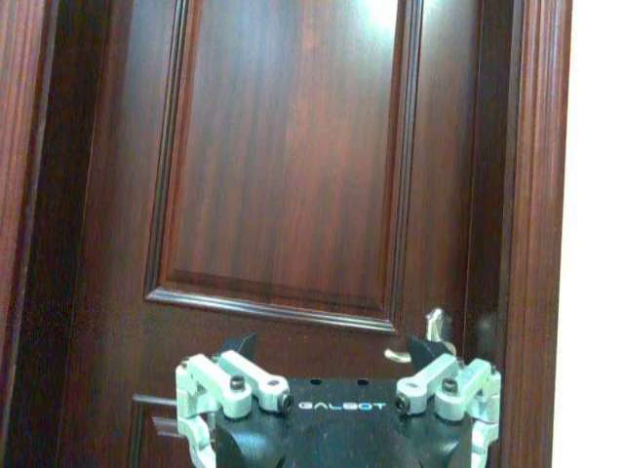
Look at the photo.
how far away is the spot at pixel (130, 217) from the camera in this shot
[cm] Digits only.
53.4

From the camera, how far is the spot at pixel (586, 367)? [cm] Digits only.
46.2

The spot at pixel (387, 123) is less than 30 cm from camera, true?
No

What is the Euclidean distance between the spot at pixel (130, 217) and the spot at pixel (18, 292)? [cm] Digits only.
16.1

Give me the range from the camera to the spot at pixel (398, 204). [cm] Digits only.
55.9

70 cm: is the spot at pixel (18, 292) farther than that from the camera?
No

